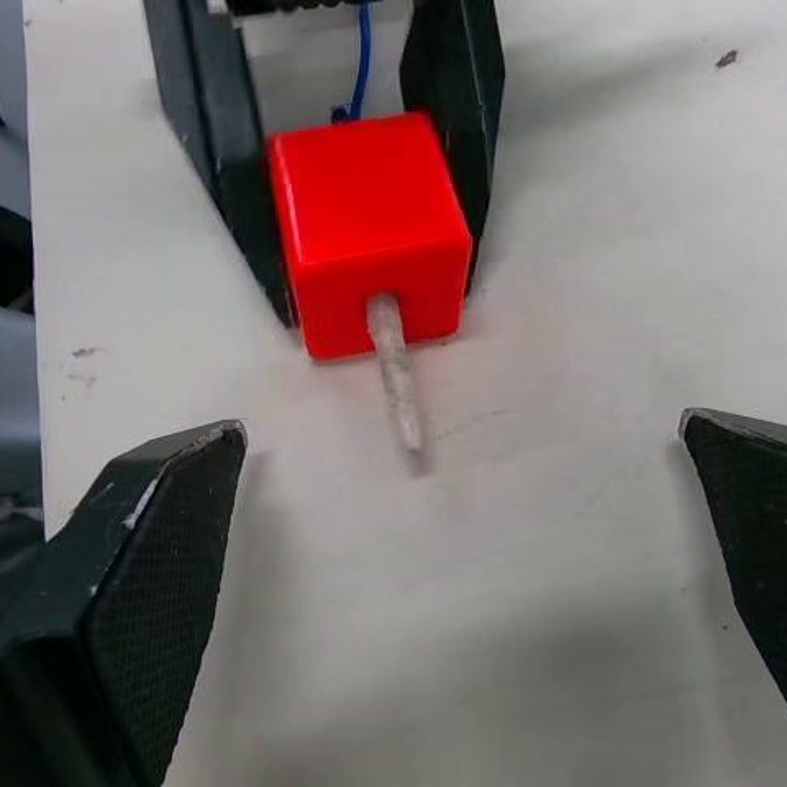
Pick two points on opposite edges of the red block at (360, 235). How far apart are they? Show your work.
Actual size ~ 2.8 cm
Edges: (285, 251), (463, 215)
Size in pixels = sqrt((463 - 285)**2 + (251 - 215)**2) = 182 px
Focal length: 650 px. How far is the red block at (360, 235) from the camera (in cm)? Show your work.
Distance = focal length * actual size / size in pixels = 650 * 2.8 / 182 = 10.0 cm
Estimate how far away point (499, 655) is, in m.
0.09
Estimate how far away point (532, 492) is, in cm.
10.5
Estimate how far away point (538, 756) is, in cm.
8.8
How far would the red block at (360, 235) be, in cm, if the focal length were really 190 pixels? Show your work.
Distance = focal length * actual size / size in pixels = 190 * 2.8 / 182 = 2.9 cm
